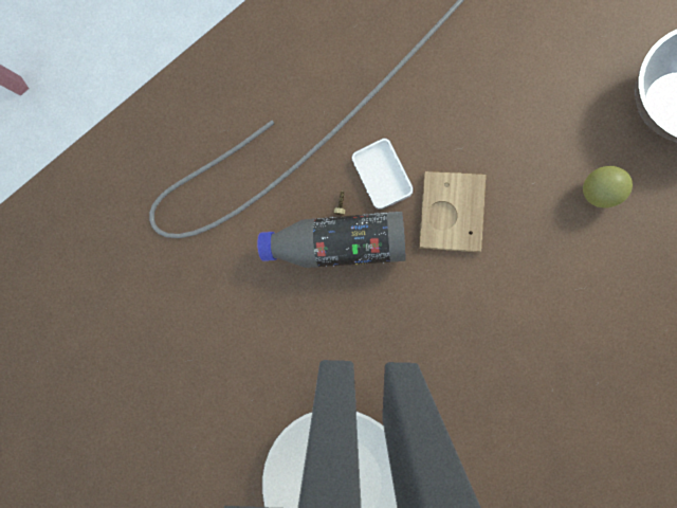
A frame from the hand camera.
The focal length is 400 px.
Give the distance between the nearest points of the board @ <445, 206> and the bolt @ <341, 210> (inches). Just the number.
3.2
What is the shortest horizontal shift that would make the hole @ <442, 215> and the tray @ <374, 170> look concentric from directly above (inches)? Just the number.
3.1
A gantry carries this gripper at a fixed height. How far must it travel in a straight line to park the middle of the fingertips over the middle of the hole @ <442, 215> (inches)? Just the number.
5.1
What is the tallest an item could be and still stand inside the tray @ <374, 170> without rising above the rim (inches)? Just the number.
0.3
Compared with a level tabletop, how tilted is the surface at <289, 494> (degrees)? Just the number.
32
